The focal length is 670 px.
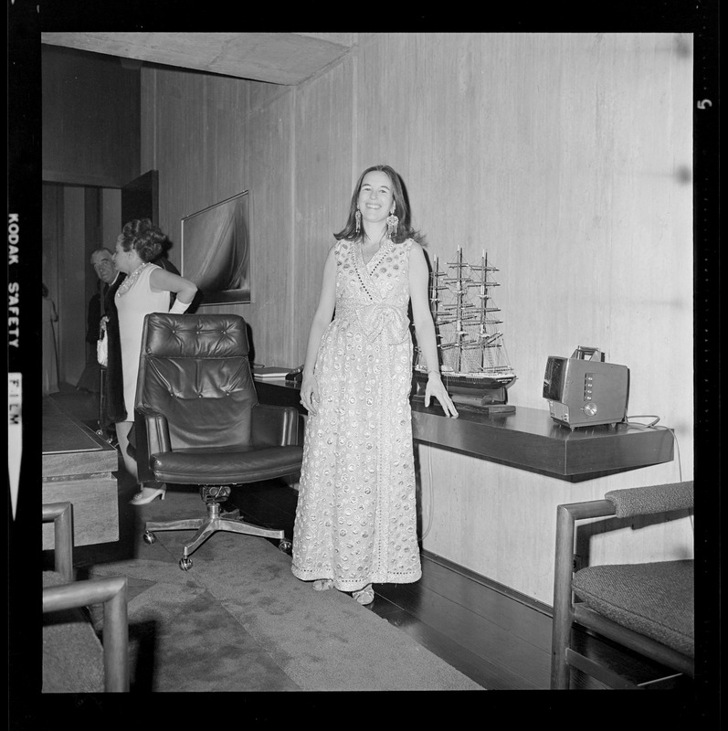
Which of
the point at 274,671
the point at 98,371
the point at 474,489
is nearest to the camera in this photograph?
the point at 274,671

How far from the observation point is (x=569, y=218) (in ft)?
7.41

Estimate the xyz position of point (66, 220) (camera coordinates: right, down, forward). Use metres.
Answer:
(-2.54, -1.24, 5.70)

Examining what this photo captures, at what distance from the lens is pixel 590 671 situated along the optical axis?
1481mm

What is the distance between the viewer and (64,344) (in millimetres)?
6137

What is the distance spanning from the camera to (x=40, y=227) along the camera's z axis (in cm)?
152

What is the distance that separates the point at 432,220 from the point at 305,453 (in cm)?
114

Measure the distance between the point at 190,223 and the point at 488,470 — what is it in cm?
341

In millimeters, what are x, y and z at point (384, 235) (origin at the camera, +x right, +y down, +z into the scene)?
(74, -480, 2463)

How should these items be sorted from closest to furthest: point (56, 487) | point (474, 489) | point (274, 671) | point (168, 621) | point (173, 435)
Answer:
point (56, 487), point (274, 671), point (168, 621), point (474, 489), point (173, 435)

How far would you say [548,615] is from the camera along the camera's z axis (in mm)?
2301

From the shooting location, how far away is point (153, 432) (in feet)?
9.41

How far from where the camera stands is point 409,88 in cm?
291

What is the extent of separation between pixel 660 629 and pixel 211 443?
2329 millimetres

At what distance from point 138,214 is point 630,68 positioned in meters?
4.77

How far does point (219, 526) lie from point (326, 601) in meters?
0.81

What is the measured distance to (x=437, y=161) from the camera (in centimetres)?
280

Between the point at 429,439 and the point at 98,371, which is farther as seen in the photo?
the point at 98,371

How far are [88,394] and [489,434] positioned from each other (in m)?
4.54

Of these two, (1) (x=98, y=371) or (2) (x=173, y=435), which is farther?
(1) (x=98, y=371)

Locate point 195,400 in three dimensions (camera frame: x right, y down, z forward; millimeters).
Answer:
(-834, 174, 3311)

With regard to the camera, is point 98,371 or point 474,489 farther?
point 98,371

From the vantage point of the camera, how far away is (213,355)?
3342 mm
